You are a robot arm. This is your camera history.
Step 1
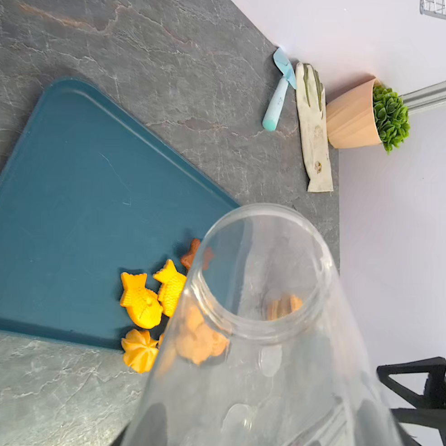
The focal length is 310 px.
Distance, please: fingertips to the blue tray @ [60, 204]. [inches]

about 10.4 in

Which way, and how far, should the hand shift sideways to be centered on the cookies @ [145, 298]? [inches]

left by 4.5 in

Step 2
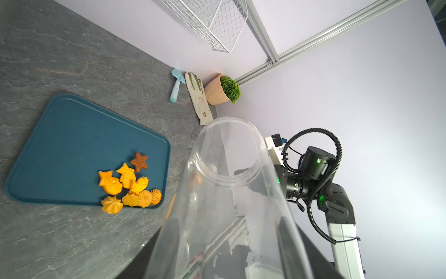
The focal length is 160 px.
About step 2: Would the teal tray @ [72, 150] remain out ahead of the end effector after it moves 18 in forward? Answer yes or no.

no

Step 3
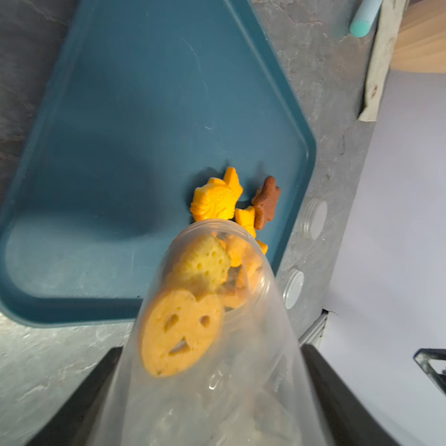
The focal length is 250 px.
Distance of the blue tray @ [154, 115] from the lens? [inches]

about 6.0 in

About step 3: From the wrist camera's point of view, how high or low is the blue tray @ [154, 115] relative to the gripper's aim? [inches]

up by 2.8 in

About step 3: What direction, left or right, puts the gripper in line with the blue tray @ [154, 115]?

left

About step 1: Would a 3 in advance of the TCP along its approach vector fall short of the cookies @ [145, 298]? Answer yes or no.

yes

